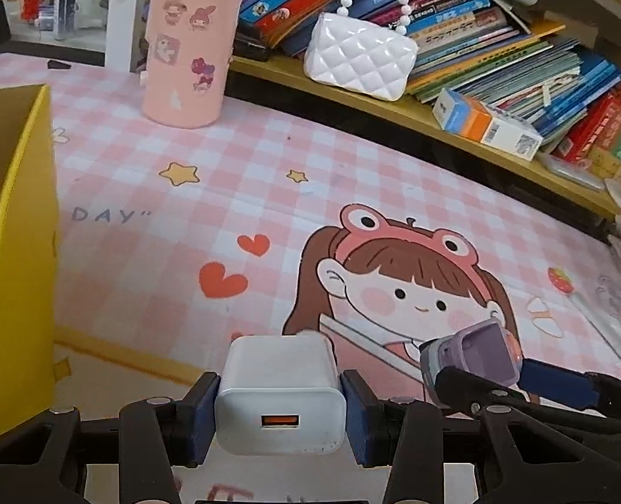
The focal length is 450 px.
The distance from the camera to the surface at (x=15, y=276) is 0.147 m.
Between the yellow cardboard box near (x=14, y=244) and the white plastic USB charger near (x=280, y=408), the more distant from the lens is the yellow cardboard box.
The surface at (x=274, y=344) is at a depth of 0.149 m.
